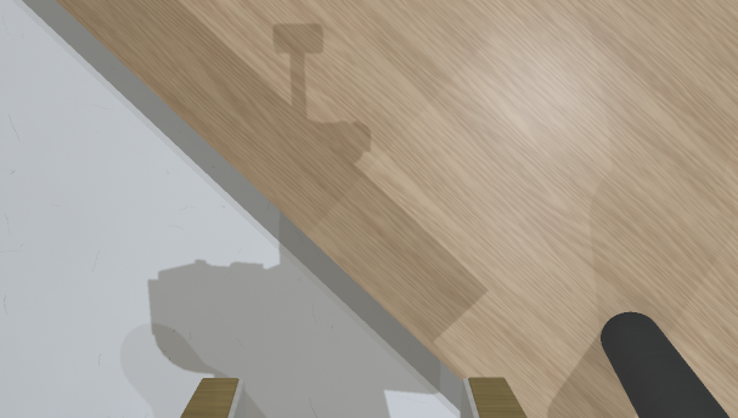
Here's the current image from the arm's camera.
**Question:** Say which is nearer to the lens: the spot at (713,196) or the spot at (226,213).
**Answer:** spot at (226,213)

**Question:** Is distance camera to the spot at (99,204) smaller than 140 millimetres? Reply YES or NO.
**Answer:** NO.

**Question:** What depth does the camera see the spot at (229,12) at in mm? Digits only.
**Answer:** 923

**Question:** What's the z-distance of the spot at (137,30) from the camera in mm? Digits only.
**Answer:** 954

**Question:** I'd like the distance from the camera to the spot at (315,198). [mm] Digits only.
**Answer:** 969

